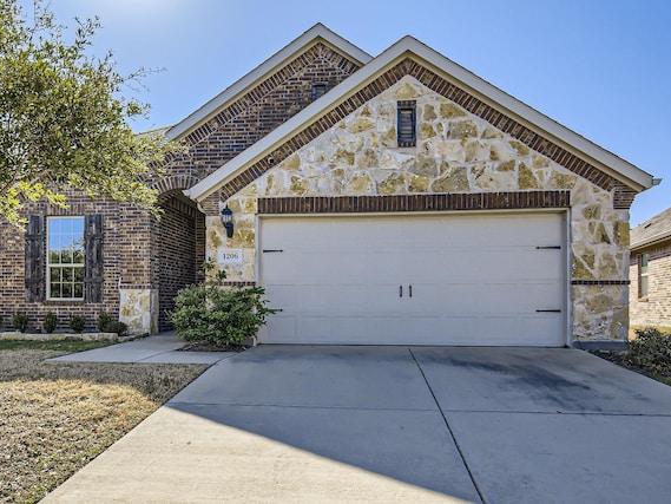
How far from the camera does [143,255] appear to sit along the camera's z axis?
388 inches

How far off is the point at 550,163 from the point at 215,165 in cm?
711

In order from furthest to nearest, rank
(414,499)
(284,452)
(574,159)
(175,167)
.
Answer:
(175,167) > (574,159) > (284,452) > (414,499)

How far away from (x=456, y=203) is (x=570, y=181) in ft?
6.58

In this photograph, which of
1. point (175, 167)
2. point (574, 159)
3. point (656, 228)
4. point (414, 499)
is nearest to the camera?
point (414, 499)

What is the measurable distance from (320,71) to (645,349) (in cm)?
897

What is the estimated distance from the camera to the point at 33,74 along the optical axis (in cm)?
435

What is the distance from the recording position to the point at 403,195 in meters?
8.05

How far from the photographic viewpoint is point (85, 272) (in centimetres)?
985

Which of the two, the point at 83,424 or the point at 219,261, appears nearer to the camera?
the point at 83,424

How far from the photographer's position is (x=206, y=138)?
34.1 feet

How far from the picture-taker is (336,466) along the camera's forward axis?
328cm

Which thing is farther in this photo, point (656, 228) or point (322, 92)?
point (656, 228)

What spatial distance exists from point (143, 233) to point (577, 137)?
9062mm

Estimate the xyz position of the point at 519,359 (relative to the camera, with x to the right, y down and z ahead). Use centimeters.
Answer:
(293, 171, 704)

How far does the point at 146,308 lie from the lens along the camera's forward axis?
9.82 meters

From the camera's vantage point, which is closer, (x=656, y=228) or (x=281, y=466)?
(x=281, y=466)

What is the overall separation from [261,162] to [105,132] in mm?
3454

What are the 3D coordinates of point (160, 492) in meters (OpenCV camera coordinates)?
(-1.17, 1.61, 2.86)

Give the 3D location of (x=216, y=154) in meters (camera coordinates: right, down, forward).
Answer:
(-2.87, -2.36, 10.32)

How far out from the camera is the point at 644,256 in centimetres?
1660

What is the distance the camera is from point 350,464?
131 inches

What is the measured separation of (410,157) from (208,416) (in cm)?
572
